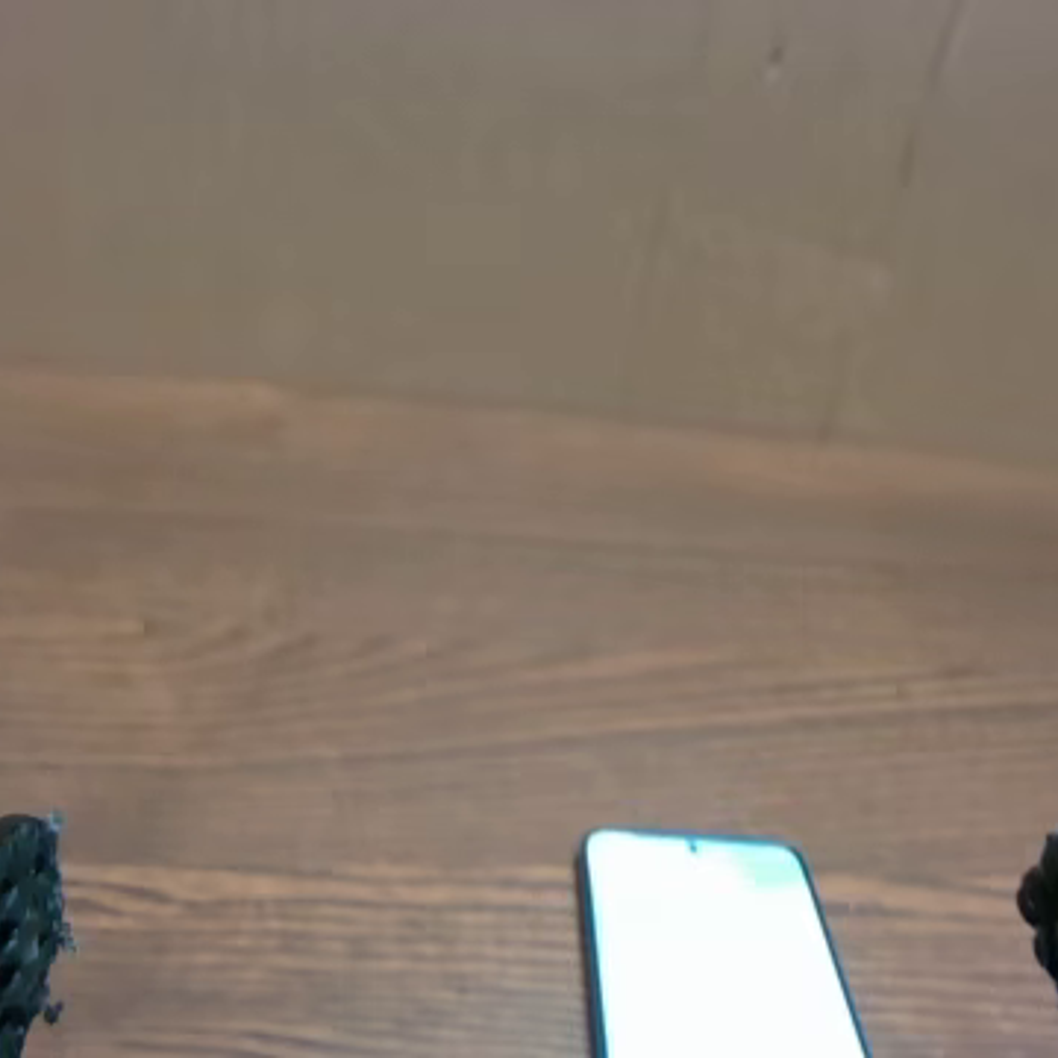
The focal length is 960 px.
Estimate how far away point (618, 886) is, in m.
0.299
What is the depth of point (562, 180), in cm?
56.9
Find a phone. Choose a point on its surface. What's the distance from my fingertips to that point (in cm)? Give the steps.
Where the fingertips would meet: pixel (513, 869), depth ≈ 9.5 cm
Phone: pixel (712, 965), depth ≈ 28.0 cm
Ahead = object depth − fingertip depth = 28.0 − 9.5 = 18.5 cm
Right of the fingertips ≈ 5.7 cm
Down from the fingertips ≈ 9.4 cm
Distance = √(ahead² + right² + down²) = √(18.5² + 5.7² + 9.4²) = 21.5 cm
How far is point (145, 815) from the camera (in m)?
0.304
